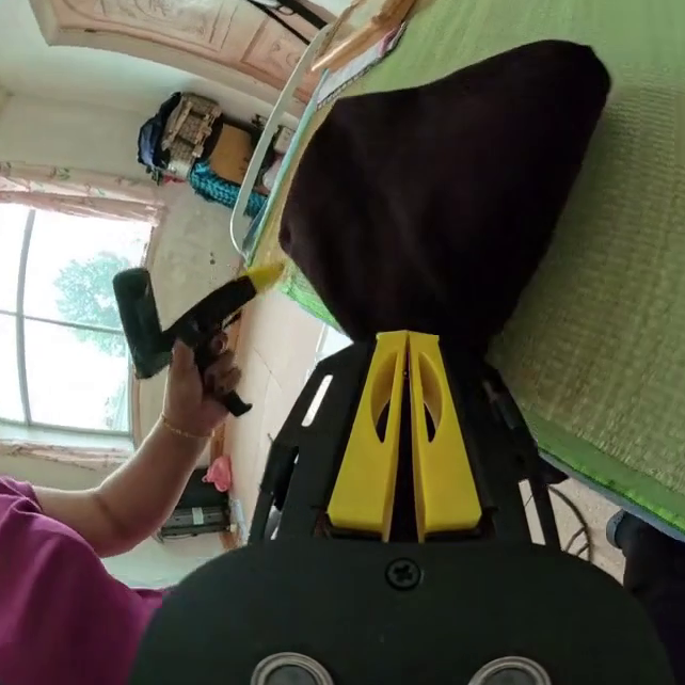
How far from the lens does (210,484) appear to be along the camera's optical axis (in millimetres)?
4080

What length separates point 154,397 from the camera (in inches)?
147.96

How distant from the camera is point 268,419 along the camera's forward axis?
9.321 feet

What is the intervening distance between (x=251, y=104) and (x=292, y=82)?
1684mm

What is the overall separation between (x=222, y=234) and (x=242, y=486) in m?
3.07

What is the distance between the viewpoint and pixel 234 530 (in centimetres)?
373.4

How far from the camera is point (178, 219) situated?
3.21m

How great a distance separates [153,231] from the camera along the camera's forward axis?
10.252ft

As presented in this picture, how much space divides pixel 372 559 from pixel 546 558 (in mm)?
34

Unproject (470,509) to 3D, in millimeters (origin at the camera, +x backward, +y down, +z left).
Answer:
(-58, 39, -28)

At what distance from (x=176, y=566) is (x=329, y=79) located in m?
4.98

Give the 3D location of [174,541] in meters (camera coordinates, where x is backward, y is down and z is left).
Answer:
(-3.608, 2.850, 2.647)

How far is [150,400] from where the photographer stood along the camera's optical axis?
3.75 m

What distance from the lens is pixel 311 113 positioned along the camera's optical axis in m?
0.93

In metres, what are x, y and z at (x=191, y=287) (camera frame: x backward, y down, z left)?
(-3.588, -0.673, 1.919)

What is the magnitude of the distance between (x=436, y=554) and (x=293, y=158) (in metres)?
1.16

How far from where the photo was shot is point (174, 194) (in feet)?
10.08

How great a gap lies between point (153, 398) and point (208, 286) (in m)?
1.70
